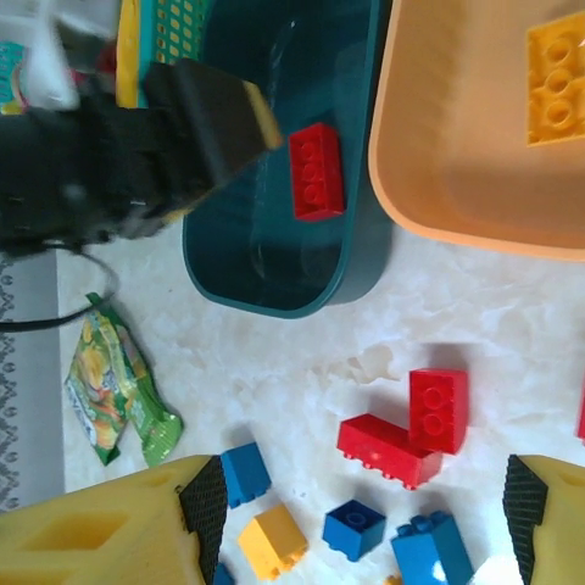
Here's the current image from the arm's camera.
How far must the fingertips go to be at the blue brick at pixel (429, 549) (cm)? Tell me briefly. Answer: 22.3 cm.
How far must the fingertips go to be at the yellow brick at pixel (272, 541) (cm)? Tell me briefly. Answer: 31.5 cm.
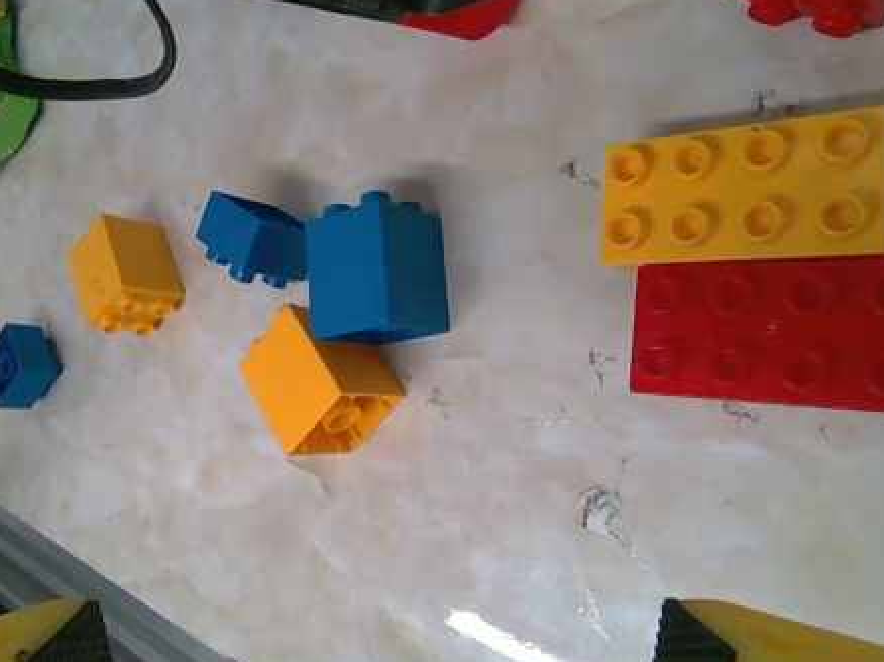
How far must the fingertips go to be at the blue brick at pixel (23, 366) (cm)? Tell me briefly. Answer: 34.8 cm.
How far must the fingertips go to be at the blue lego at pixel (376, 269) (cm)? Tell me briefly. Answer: 15.3 cm.
